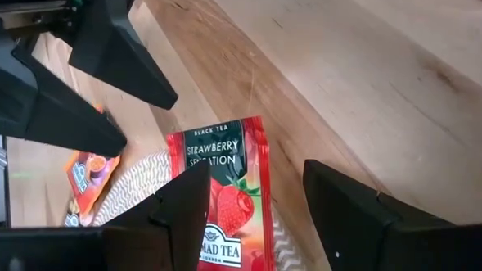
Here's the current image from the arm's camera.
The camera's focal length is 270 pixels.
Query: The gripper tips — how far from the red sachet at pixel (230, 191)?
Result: 2.1cm
